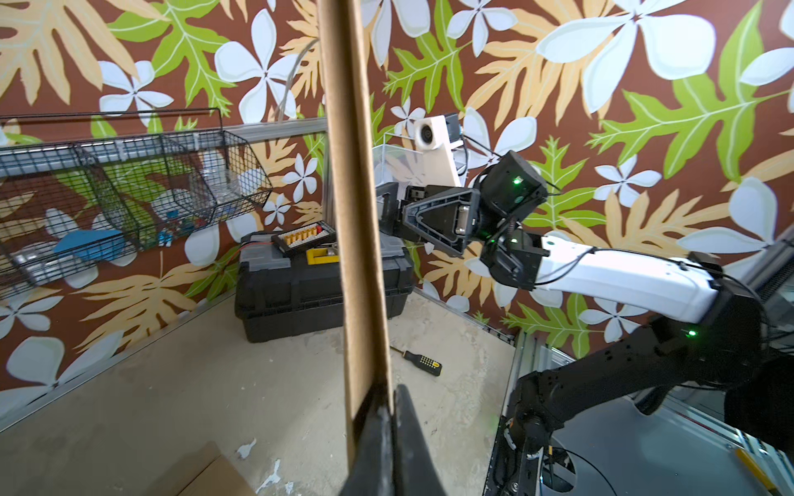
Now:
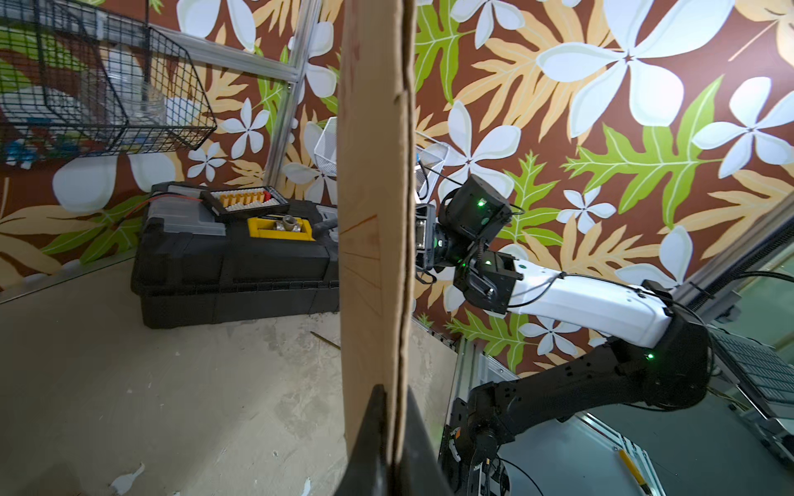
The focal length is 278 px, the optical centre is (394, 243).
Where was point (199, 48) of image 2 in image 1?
[257, 131]
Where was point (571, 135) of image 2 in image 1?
[590, 111]
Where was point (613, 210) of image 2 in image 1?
[658, 176]
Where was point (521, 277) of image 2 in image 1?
moved
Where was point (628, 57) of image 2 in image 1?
[635, 17]
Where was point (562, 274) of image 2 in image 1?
moved
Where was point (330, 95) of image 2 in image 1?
hidden
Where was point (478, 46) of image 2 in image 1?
[477, 54]
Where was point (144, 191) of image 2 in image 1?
[237, 242]
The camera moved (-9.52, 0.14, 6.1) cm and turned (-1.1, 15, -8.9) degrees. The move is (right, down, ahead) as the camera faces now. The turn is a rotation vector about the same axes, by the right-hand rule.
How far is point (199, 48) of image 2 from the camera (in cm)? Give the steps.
Match in image 1: (257, 131)
Lens distortion: small, but non-square pixels can throw off triangulation
Depth by eye ≈ 49.0 cm
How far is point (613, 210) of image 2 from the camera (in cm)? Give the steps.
Match in image 1: (658, 176)
Lens distortion: small
Without the rotation = (658, 176) rotated by (1.1, -15, 8.9) degrees = (552, 212)
Parallax in x = 552 - 613 = -61 px
Pixels from centre = 552 - 394 = 158 px
Depth = (focal length × move right - pixels from centre × move ahead) / parallax = (278 × (-9.52) - 158 × 6.1) / (-61) = (-2646.56 - 963.8) / (-61) = -3610.36 / (-61) = 59.2 cm
